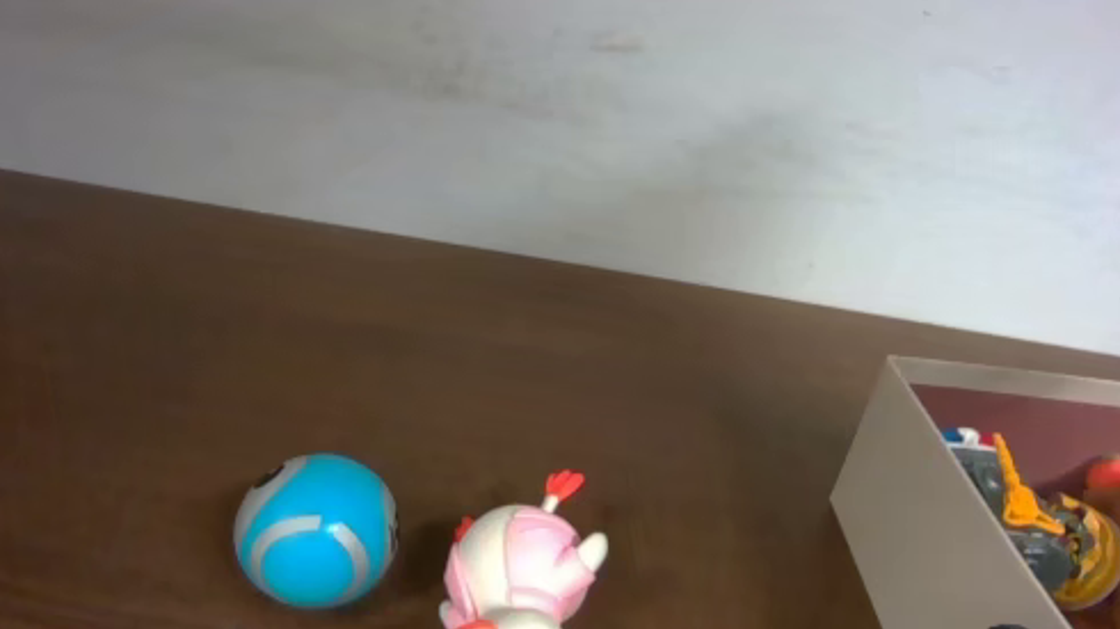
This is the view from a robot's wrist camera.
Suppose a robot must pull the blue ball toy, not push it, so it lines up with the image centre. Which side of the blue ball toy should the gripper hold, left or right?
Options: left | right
right
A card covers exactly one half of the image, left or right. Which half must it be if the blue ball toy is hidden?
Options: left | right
left
